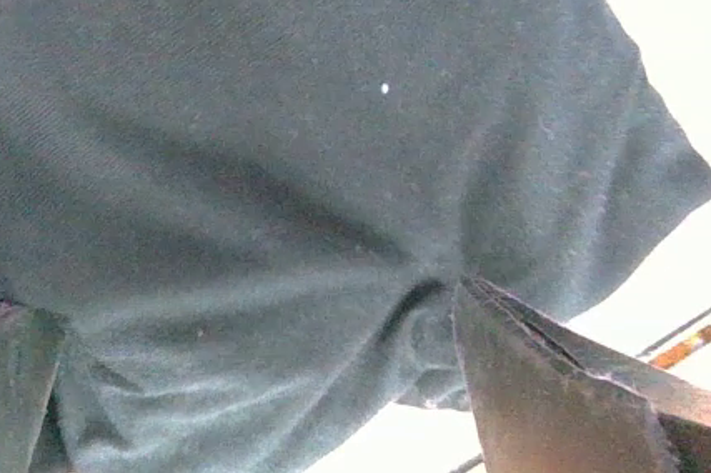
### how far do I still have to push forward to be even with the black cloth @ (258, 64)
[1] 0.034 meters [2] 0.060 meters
[1]

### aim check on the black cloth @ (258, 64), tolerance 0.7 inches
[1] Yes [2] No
[2]

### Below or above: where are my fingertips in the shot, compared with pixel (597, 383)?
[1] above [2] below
[1]

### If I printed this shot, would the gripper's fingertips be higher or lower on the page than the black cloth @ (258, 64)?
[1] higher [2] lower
[2]

